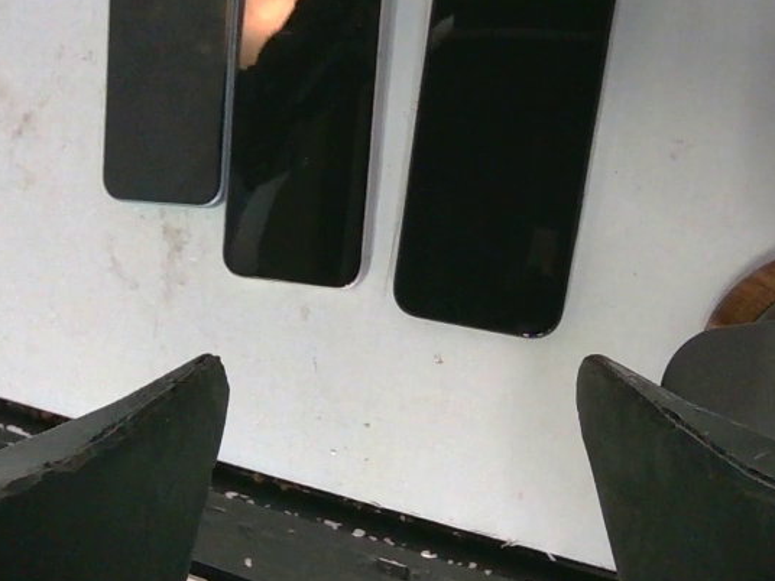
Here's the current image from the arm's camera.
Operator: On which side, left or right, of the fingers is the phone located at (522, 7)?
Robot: Right
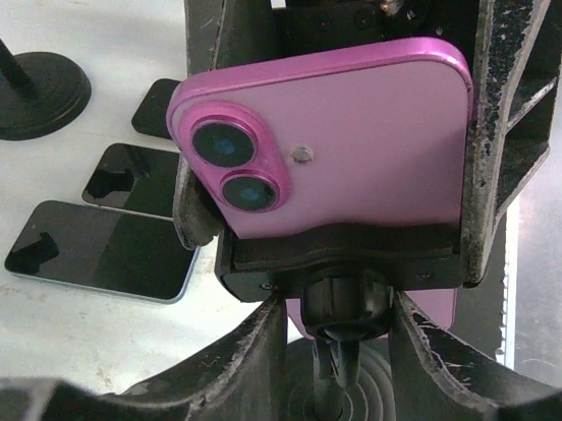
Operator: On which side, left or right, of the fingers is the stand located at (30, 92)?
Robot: Left
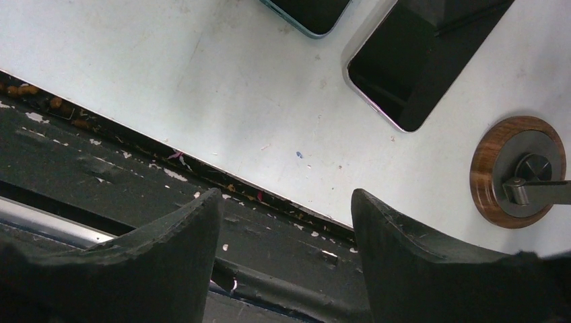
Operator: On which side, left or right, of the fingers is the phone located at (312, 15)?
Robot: Right
